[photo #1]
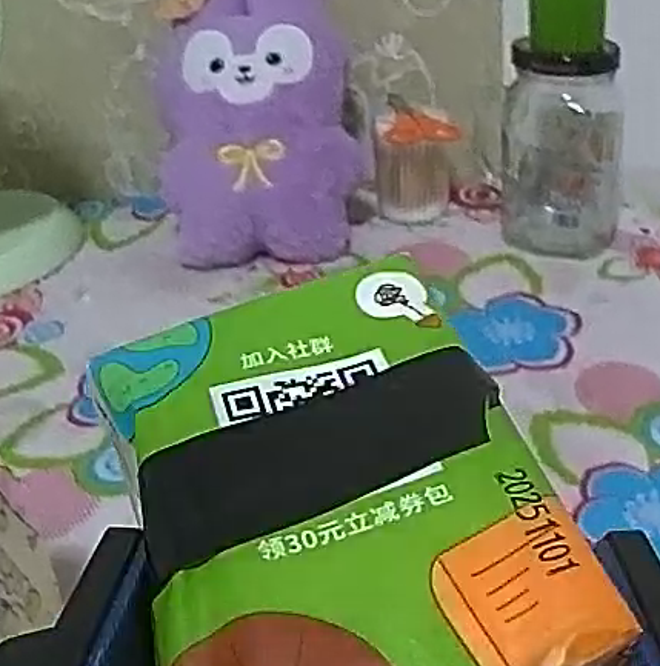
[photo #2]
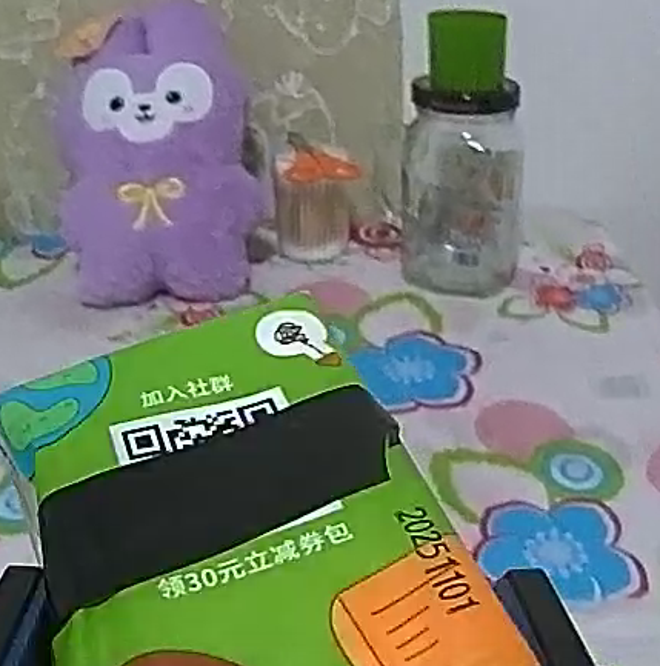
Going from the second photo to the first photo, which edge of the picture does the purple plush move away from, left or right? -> left
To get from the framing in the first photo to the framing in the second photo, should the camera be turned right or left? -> right
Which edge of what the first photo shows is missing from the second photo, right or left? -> left
